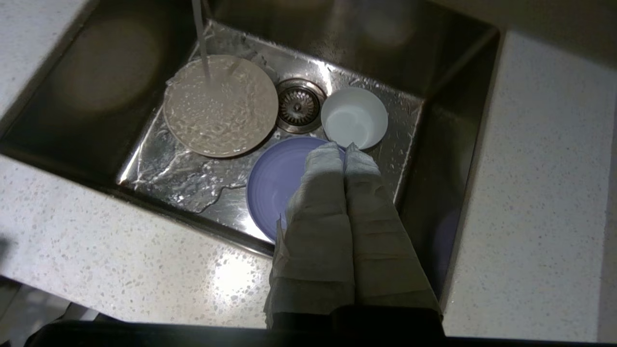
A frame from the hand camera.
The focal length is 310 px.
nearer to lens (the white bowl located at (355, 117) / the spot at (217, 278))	the spot at (217, 278)
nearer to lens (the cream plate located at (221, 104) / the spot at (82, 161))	the spot at (82, 161)
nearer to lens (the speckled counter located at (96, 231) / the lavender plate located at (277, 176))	the speckled counter
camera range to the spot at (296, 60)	61.9 centimeters
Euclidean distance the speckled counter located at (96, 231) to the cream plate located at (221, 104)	31.8 centimeters
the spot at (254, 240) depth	49.8 centimeters
